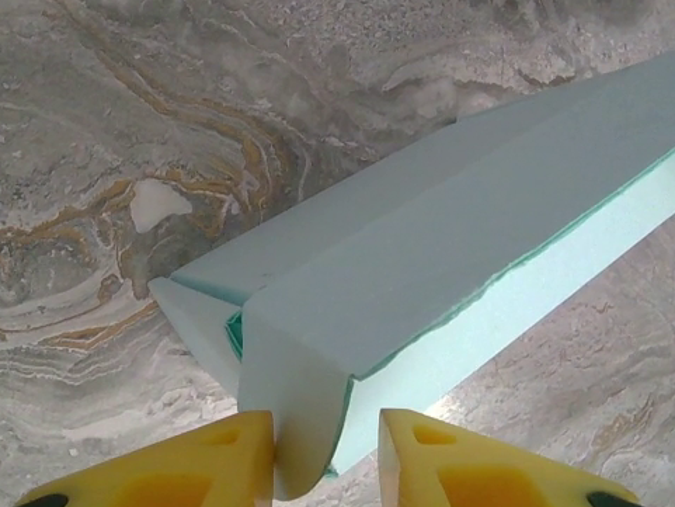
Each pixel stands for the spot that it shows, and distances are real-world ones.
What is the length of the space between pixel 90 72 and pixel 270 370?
14.6 centimetres

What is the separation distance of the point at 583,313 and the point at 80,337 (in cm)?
24.3

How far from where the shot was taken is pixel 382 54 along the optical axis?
23.9cm

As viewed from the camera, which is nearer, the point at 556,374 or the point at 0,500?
the point at 0,500

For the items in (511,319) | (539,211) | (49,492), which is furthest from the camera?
(511,319)

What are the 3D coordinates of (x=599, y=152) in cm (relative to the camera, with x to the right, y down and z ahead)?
(5.4, -2.1, 11.4)

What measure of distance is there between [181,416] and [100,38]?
139 millimetres

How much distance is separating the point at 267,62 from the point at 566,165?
0.456 feet

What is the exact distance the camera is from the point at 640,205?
15.1cm

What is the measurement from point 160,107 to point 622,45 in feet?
0.85

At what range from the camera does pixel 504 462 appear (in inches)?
2.83

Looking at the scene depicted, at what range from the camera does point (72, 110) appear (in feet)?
0.60

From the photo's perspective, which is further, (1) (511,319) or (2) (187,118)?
(2) (187,118)

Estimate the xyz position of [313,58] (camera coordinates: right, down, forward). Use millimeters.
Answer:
(-10, -81, 224)

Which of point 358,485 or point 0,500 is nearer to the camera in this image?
point 0,500

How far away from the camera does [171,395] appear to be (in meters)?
0.20

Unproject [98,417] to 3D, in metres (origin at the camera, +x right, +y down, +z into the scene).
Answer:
(-0.083, 0.057, 0.189)

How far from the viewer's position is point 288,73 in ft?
0.72

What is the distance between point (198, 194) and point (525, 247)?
0.14 m

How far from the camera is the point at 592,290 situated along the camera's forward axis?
0.30 meters

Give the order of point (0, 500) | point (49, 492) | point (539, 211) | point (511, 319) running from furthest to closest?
point (0, 500)
point (511, 319)
point (539, 211)
point (49, 492)

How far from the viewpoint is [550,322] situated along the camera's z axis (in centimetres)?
28.4

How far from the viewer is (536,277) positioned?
5.43 inches
